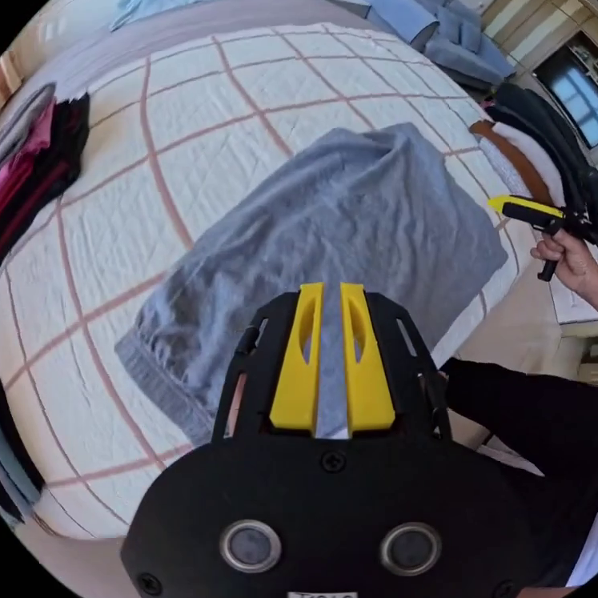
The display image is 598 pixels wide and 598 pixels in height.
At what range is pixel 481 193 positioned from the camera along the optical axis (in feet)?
1.059

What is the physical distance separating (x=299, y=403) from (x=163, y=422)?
0.222 metres

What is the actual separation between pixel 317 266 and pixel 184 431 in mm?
230

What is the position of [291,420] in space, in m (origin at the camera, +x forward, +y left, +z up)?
(0.064, 0.003, -0.037)

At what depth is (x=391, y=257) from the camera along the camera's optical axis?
10.13 inches

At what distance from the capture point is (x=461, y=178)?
31.8 cm

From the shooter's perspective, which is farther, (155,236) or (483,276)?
(483,276)

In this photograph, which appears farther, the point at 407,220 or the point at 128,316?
the point at 407,220

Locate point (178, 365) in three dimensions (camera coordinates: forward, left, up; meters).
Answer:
(0.195, 0.116, -0.064)

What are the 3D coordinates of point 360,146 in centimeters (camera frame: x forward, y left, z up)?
(25.2, -7.9, 20.6)

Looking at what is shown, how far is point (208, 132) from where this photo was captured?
10.02 inches

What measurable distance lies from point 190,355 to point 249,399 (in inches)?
6.30

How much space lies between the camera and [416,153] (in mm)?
286

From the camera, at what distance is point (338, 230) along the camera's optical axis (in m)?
0.250

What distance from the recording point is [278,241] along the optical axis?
243 millimetres

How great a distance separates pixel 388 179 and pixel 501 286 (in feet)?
0.960

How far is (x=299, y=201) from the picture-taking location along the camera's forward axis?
24.8 centimetres

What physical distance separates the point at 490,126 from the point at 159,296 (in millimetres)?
725

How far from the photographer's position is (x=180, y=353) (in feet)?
0.648

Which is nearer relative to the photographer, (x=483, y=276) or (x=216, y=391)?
(x=216, y=391)
